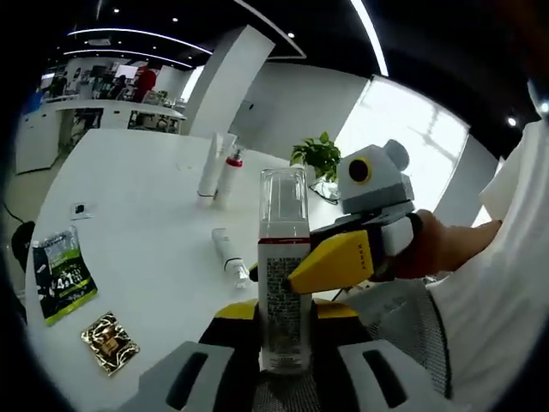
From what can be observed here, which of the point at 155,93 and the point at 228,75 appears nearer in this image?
the point at 228,75

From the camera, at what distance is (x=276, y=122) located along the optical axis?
9.385ft

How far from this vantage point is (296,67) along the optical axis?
254.1 centimetres

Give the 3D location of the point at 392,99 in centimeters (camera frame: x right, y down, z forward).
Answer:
(161.2, -174.1, 188.5)

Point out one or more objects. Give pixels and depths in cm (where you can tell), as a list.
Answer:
- small tube (230, 256): 28.2 cm
- clear-capped white pump bottle (280, 282)
- table (137, 215): 27.1 cm

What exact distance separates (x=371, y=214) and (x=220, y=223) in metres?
0.33

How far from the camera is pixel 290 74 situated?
103.05 inches

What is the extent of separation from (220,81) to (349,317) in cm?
293.6

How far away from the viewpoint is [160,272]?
8.39 inches

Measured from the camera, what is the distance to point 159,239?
0.855 feet

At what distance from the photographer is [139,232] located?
0.24 meters

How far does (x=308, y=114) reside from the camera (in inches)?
101.06

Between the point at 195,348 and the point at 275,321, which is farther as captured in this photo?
the point at 275,321

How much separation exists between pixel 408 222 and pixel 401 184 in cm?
4.7

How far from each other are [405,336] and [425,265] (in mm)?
97

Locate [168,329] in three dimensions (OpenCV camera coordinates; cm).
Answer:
(-13.7, 13.3, 15.3)

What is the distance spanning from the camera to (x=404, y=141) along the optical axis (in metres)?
1.92

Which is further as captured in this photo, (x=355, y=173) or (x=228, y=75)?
(x=228, y=75)
